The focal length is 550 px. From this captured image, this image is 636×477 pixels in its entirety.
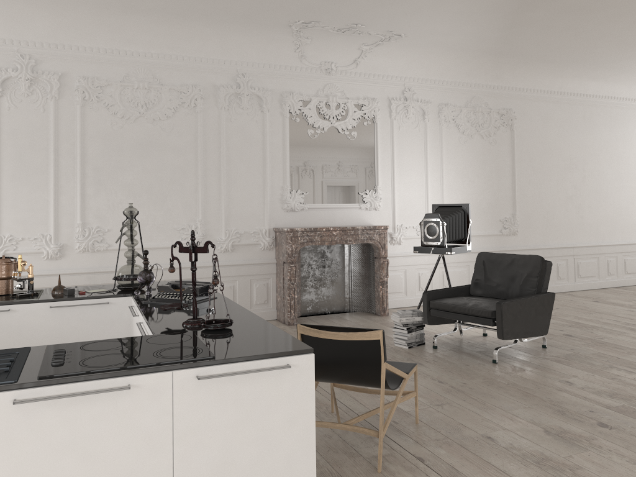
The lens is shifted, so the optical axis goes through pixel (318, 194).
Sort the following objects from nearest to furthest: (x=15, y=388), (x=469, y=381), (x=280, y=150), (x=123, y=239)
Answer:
1. (x=15, y=388)
2. (x=469, y=381)
3. (x=123, y=239)
4. (x=280, y=150)

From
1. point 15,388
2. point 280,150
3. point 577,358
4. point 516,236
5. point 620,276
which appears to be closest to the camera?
point 15,388

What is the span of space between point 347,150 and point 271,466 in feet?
19.7

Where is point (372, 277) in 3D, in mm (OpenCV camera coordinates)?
(775, 1167, 7741)

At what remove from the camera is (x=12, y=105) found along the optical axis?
247 inches

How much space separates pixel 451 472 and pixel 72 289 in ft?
9.07

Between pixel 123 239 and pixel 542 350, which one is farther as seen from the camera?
pixel 123 239

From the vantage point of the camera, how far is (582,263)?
9.60 m

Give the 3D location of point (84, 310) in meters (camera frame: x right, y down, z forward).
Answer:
(-1.62, 0.81, 3.81)

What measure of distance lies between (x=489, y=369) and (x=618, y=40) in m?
5.44

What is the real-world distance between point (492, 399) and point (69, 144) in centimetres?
531

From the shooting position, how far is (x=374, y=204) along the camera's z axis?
26.3ft

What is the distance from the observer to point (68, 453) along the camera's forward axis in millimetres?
1911

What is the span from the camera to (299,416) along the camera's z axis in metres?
2.25

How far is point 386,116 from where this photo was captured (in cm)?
818

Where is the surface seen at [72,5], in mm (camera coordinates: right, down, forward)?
(-2760, -2125, 6184)

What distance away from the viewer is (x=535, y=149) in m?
9.30

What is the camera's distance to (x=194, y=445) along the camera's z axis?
6.82 ft

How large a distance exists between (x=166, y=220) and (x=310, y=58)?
2.96 meters

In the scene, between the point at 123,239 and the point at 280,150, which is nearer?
the point at 123,239

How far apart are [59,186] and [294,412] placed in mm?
5213

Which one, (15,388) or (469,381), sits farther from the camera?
(469,381)

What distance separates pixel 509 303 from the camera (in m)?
5.14
